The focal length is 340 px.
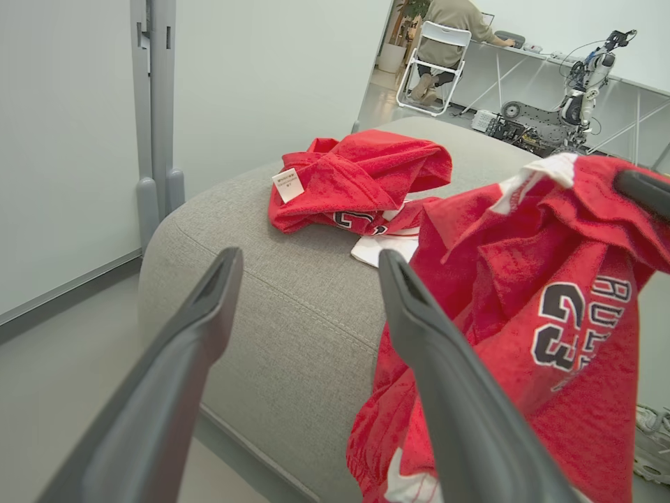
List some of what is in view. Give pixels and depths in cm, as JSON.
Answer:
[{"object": "desk", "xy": [541, 57], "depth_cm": 317.8}, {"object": "seat", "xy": [272, 293], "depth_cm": 33.6}]

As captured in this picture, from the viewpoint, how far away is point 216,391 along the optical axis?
390 millimetres

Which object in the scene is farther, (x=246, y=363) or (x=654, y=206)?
(x=246, y=363)

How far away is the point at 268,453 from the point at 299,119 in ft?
2.927

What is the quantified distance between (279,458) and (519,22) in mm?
4107

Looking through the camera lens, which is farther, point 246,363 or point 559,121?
point 559,121

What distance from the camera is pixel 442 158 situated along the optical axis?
349 millimetres

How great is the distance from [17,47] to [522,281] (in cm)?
57.0

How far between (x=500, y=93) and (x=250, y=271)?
3935 millimetres

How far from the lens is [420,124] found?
3.425 feet

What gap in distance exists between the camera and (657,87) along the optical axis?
2.772 meters

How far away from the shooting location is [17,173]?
0.413 m

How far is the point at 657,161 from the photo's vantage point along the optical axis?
290.3 cm

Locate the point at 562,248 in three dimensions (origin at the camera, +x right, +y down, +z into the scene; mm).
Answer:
(105, -2, 167)

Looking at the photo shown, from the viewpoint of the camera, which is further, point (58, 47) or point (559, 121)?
point (559, 121)

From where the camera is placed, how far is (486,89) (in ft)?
11.565

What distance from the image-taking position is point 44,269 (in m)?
0.506

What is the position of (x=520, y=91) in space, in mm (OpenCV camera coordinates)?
(1810, -1565, 3408)
